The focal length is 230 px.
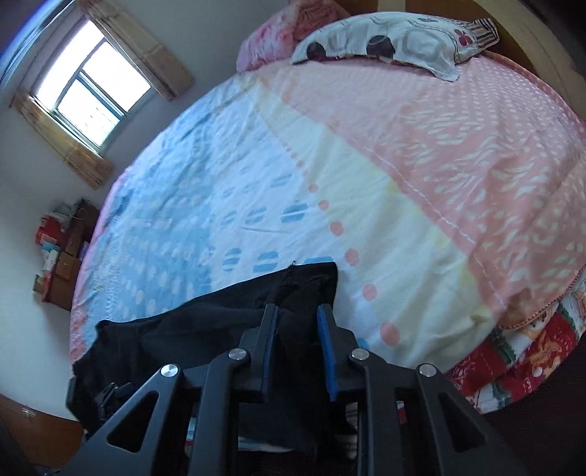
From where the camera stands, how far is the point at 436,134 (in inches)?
7.03

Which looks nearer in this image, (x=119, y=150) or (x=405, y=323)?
(x=405, y=323)

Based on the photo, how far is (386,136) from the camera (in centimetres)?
21.4

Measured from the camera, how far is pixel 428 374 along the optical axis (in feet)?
0.207

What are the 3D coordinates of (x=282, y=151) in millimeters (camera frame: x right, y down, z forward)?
(-19, -157, 326)

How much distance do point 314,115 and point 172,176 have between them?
1.456 ft

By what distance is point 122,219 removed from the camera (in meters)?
0.687

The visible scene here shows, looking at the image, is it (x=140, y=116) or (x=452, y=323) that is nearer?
(x=452, y=323)

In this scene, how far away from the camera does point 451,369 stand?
0.111m

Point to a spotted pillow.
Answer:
(385, 38)

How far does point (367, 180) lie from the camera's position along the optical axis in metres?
0.194

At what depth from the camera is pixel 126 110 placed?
4.792ft

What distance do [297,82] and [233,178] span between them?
0.370 m

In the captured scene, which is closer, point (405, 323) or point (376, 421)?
point (376, 421)

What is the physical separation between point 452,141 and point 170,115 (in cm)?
240.3

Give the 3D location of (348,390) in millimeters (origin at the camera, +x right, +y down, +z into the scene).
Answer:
(18, 46, 64)

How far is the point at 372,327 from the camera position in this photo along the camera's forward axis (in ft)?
0.411

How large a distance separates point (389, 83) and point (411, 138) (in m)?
0.217
